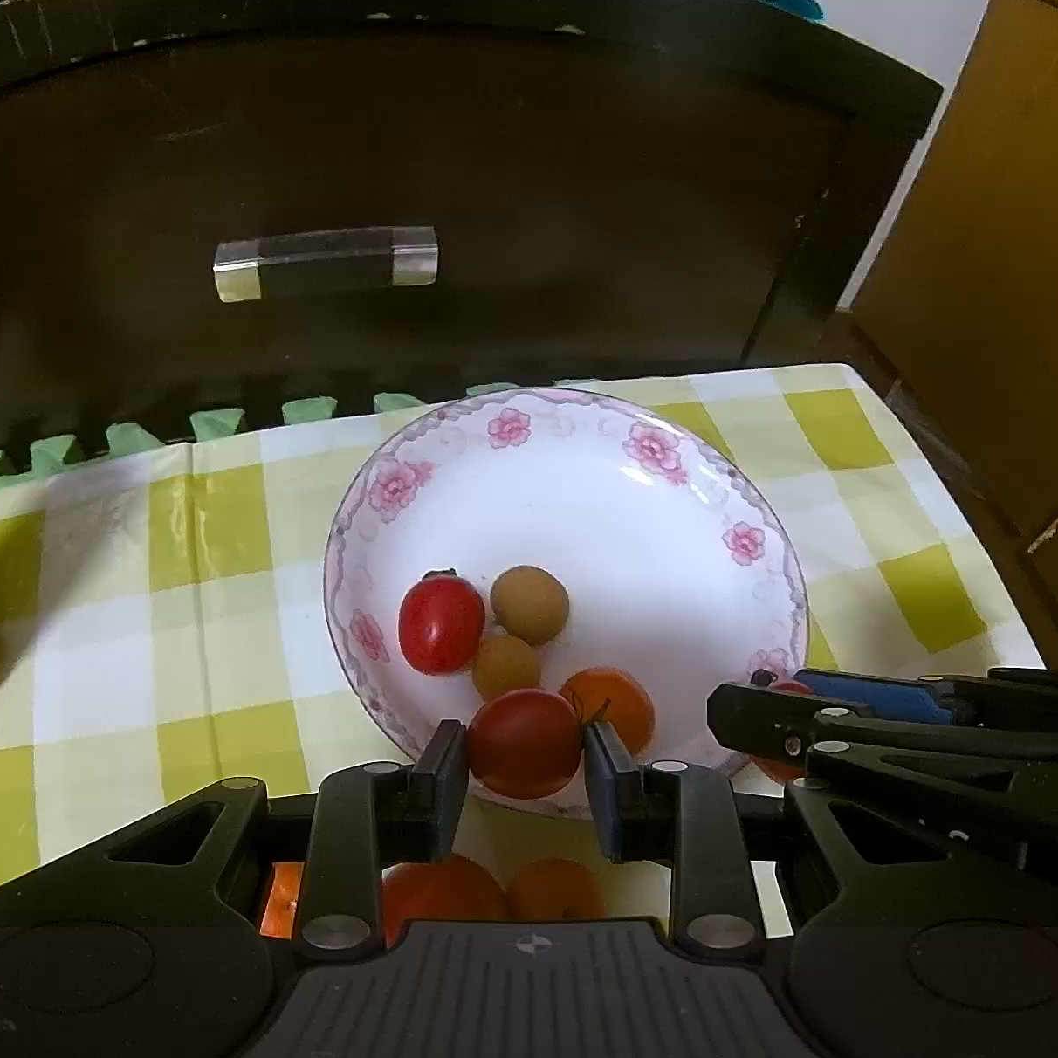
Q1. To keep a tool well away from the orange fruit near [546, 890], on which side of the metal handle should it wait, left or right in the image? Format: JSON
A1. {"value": "left"}

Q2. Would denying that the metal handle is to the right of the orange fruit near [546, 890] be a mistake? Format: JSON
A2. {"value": "no"}

